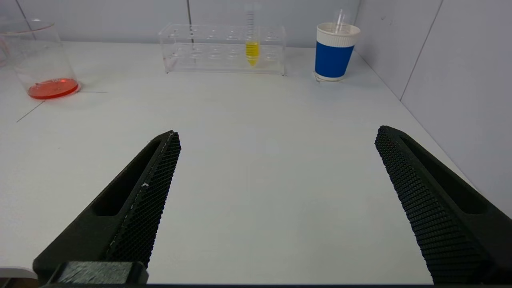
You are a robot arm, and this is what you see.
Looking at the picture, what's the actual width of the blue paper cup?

6.3 cm

